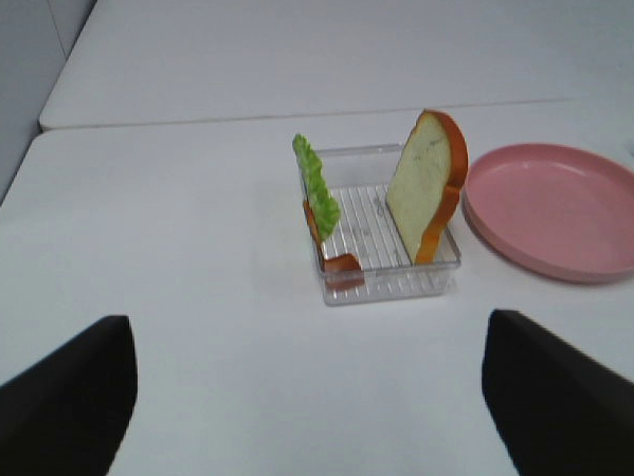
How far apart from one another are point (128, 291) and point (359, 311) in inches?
8.80

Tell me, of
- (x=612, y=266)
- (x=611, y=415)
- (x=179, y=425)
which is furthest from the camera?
(x=612, y=266)

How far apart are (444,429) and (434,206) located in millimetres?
193

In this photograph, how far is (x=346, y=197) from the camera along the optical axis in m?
0.619

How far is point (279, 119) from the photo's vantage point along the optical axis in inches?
28.99

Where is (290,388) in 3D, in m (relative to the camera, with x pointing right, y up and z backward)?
(-0.022, -0.125, -0.442)

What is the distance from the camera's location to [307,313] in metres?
0.497

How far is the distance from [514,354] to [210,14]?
1027 mm

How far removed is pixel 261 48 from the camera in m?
0.892

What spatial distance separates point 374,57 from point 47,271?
0.611 metres

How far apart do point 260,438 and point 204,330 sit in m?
0.114

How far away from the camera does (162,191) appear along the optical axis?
0.615 m

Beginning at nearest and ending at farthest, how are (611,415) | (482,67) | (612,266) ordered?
(611,415) → (612,266) → (482,67)

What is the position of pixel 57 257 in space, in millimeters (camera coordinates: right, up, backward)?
(-266, -20, -537)

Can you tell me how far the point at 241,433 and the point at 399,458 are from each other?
12.1 centimetres

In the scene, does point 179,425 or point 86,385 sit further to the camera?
point 179,425

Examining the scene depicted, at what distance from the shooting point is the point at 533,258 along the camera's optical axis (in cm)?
52.3

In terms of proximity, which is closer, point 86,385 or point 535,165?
point 86,385

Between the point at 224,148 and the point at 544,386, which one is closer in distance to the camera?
the point at 544,386

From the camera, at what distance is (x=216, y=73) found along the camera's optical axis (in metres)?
0.822

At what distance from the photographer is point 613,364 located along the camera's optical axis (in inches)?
18.44

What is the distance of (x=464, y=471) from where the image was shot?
15.74 inches

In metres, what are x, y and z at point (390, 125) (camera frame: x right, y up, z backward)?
(0.103, 0.159, -0.730)
